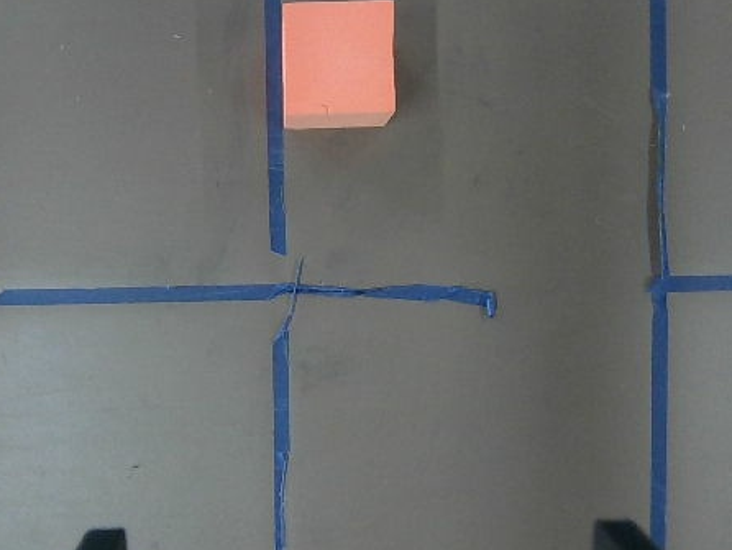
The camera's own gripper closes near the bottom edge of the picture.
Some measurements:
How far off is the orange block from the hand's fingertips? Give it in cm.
approx. 31 cm
